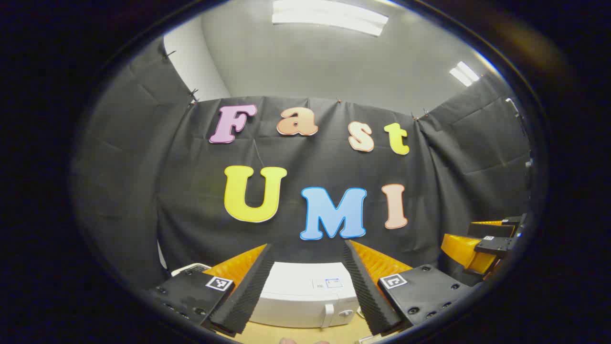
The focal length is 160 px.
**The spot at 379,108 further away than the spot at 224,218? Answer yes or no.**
yes

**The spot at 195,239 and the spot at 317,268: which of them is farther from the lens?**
spot at 195,239

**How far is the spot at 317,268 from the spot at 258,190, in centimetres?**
50.9

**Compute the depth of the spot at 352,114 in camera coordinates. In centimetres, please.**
101.1

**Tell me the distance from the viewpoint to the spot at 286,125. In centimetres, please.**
91.5

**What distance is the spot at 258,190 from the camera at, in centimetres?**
75.9

